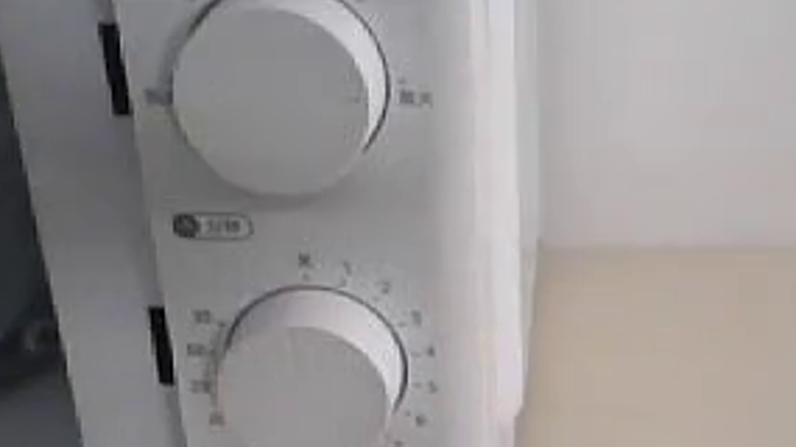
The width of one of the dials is 4.6cm.
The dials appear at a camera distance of 30.2cm.
